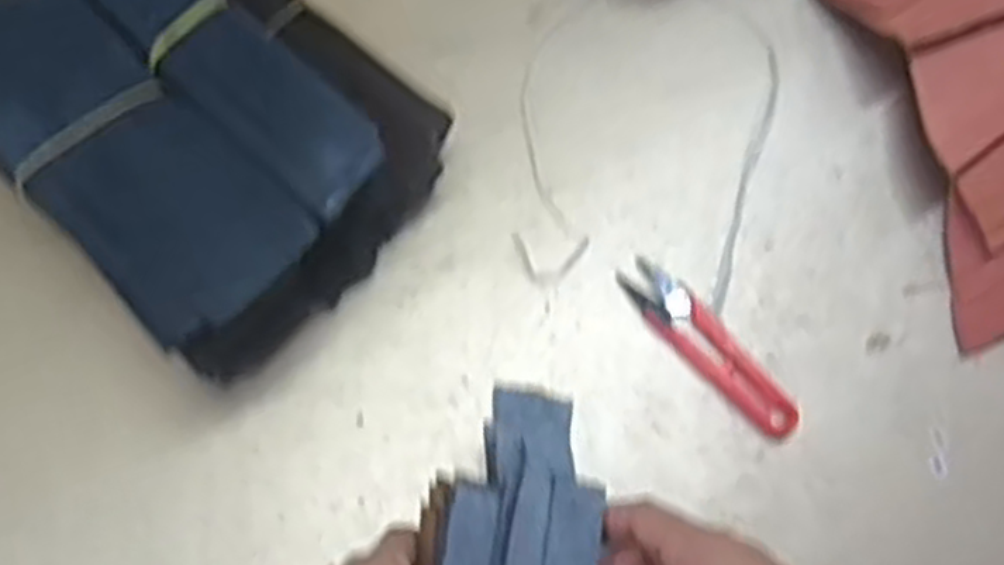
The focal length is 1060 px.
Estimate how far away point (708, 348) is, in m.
0.488
